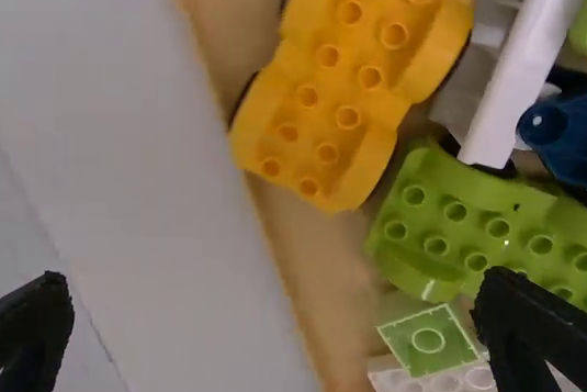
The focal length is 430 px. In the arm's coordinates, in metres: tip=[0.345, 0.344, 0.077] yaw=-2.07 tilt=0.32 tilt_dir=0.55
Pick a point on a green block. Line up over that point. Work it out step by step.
Green block: at (493, 238)
Spot straight below the gripper: (327, 175)
Offset right in the picture: about 0.061 m
Offset up in the picture: about -0.019 m
Picture right, in the arm's axes = (cos(yaw), sin(yaw)) = (cos(-2.07), sin(-2.07)) = (-0.479, -0.878)
Picture up, in the arm's axes = (-sin(yaw), cos(yaw)) = (0.878, -0.479)
Move = offset right * picture right + offset up * picture up = 0.061 * (-0.479, -0.878) + (-0.019) * (0.878, -0.479) = (-0.046, -0.044) m
Target = tip + move = (0.345, 0.344) + (-0.046, -0.044) = (0.299, 0.300) m
Distance to move = sqrt((-0.046)^2 + (-0.044)^2) = 0.064 m
Lined up to begin with (within 0.02 m)? 0.064 >= 0.02, so no
